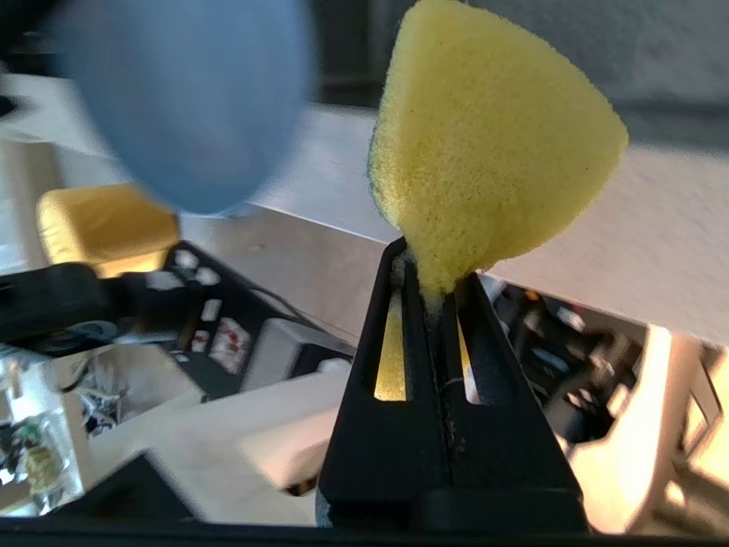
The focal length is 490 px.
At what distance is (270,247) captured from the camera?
1875mm

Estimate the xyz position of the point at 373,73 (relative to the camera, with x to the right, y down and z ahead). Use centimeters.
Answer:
(1.2, -24.5, 59.8)

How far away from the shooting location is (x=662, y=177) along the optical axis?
26.1 centimetres

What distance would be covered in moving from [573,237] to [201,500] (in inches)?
10.47

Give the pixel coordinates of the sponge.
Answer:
(489, 151)

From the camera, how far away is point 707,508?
107.8 cm

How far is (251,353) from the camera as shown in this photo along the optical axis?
0.56 metres

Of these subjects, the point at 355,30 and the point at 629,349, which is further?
the point at 629,349

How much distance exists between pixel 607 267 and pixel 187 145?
0.29 meters

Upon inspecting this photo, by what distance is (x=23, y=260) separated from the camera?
1110mm

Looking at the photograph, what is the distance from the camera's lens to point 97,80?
1.075 ft

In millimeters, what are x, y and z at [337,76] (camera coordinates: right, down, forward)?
(-31, -227, 564)

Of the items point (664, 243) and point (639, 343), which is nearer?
point (664, 243)

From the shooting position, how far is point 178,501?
0.867ft

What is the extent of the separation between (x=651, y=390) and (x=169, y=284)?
0.83 metres

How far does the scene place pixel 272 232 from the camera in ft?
6.07

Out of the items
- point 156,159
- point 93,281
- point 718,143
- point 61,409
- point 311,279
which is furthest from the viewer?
point 311,279

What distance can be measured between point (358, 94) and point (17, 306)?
394 millimetres
